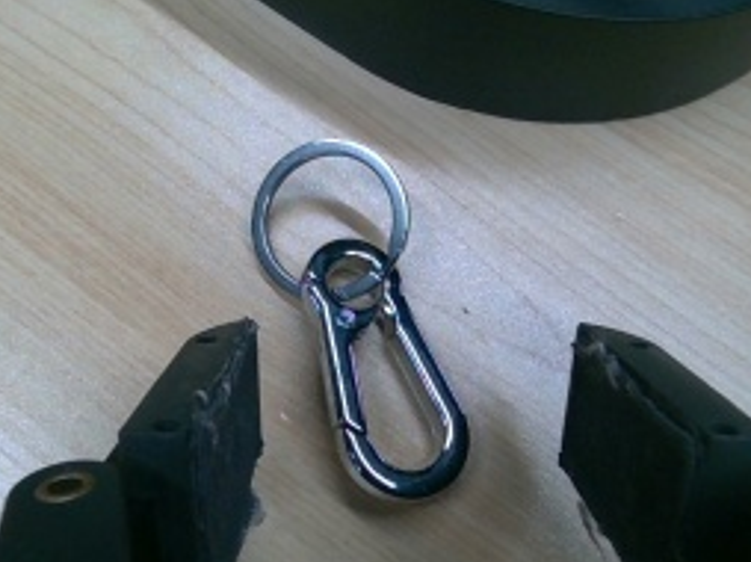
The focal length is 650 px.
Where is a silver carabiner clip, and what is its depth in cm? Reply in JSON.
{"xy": [344, 320], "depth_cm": 11.4}
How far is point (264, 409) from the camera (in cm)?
11.7
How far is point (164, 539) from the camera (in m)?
0.069
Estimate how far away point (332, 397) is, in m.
0.102
